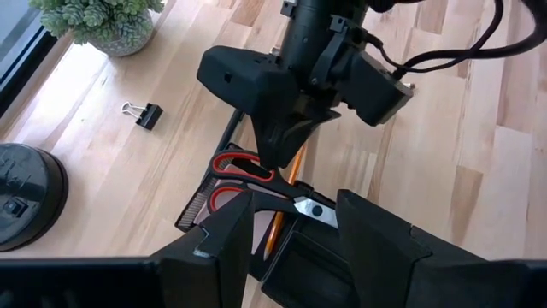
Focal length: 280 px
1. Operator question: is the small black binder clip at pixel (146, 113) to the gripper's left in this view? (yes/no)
Yes
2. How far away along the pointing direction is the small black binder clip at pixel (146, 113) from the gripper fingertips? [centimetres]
25.9 centimetres
